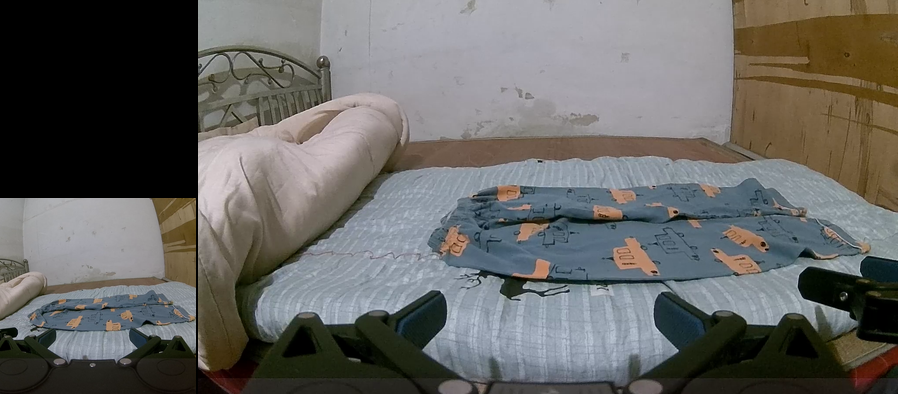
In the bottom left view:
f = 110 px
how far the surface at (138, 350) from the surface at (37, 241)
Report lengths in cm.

217 centimetres

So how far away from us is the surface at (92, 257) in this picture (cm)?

158 centimetres

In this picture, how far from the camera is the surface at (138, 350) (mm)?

65 millimetres

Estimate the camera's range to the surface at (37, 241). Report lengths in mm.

1630 millimetres

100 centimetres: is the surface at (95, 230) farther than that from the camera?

yes

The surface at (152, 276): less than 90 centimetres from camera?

no

